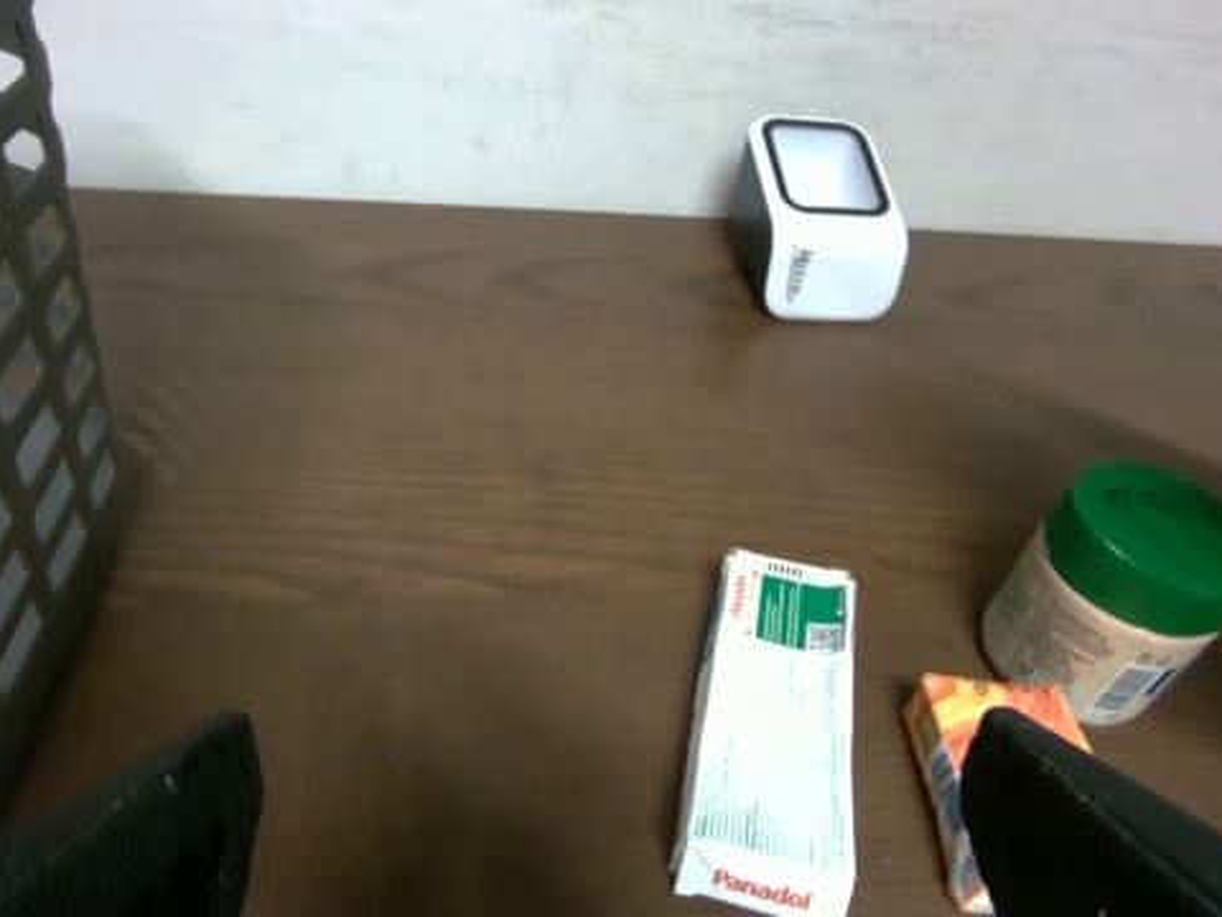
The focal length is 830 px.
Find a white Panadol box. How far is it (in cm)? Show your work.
Position in the image: (767, 813)
Edge pixels: (693, 723), (847, 745)
Size in the image = √((847 − 693)² + (745 − 723)²) = 156 px
True size ≈ 5.2 cm
Depth = focal length × true size ÷ size in the image = 830 × 5.2 ÷ 156 = 27.7 cm
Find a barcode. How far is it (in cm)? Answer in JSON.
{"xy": [1134, 678], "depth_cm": 29.0}
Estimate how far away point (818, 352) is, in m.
0.502
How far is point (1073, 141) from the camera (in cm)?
62.2
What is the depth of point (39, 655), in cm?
25.4
